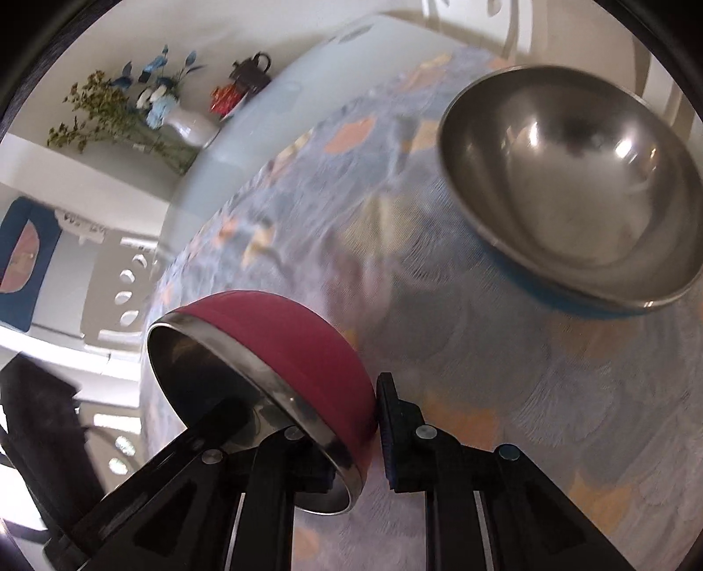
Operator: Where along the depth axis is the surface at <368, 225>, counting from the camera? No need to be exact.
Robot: 18 cm
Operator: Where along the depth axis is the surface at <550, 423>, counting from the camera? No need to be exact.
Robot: 9 cm
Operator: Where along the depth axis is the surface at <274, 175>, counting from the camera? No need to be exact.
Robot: 28 cm
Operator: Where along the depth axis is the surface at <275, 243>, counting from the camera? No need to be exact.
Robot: 24 cm
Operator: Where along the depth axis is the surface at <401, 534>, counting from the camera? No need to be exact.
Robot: 11 cm
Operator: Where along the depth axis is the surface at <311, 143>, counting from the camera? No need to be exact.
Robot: 26 cm
